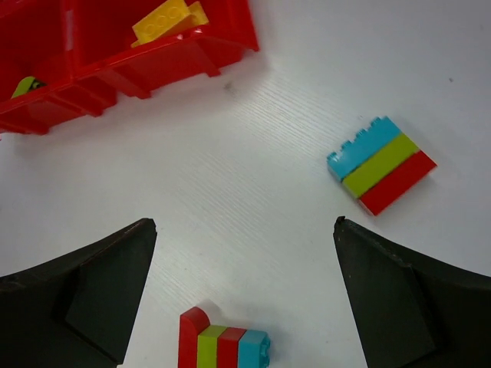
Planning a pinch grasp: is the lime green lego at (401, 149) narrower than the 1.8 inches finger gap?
Yes
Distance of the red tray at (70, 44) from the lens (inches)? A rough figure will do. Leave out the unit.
12
